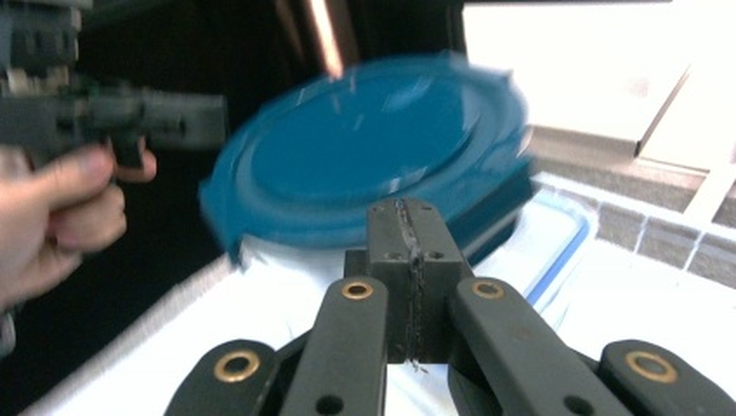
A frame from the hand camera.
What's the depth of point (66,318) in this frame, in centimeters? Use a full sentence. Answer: From the viewpoint of this photo, point (66,318) is 108.2 centimeters away.
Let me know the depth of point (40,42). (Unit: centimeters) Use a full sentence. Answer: In camera coordinates, point (40,42) has a depth of 21.1 centimeters.
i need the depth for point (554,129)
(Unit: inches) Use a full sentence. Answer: Relative to the camera, point (554,129) sits at a depth of 71.2 inches.
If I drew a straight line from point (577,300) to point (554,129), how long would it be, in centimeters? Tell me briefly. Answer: Straight-line distance, point (577,300) to point (554,129): 158.8 centimeters.
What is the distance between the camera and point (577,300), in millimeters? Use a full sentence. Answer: From where the picture was taken, point (577,300) is about 450 millimeters away.
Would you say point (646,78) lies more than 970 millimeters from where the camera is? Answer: yes
